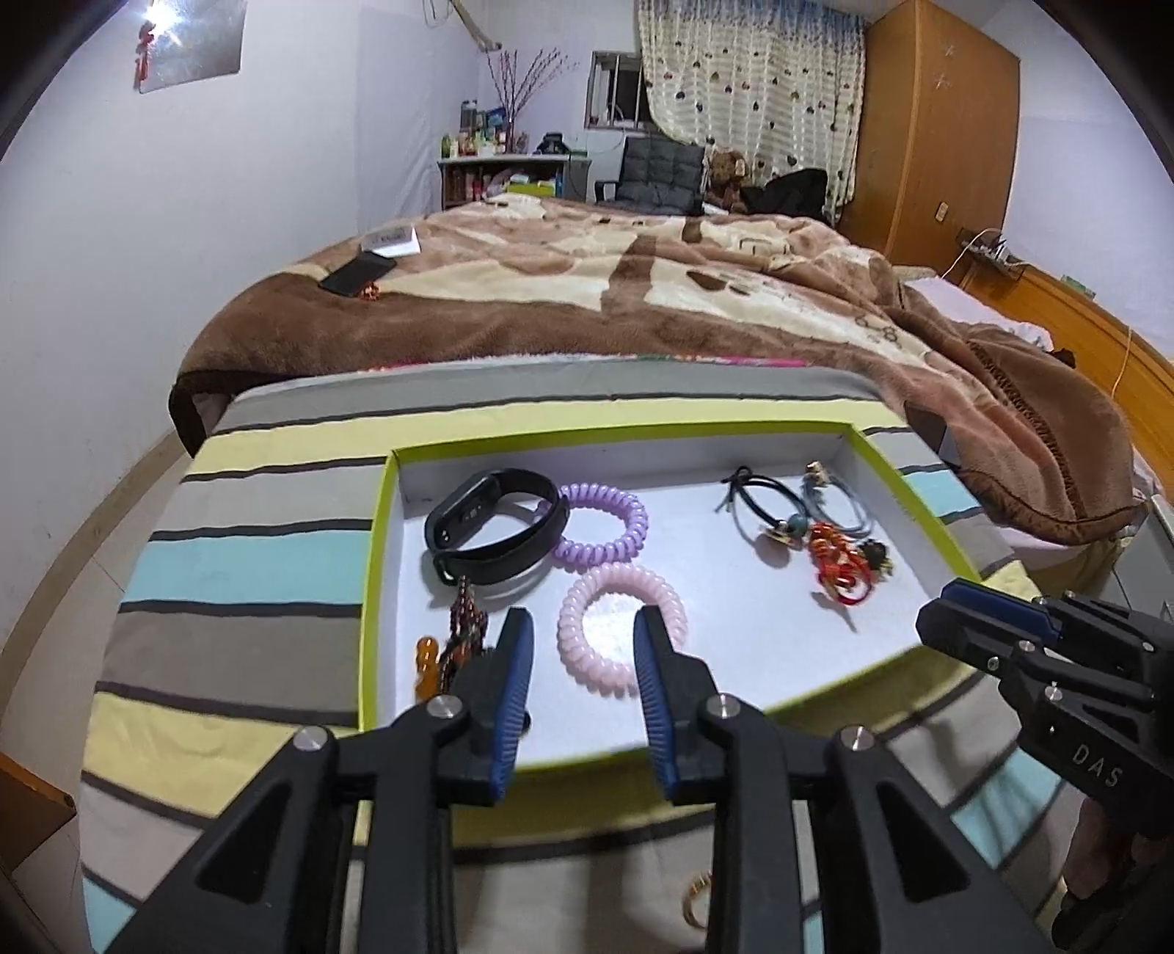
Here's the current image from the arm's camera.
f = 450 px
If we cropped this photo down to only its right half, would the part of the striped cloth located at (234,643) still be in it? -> No
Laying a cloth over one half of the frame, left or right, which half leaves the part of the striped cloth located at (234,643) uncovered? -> Right
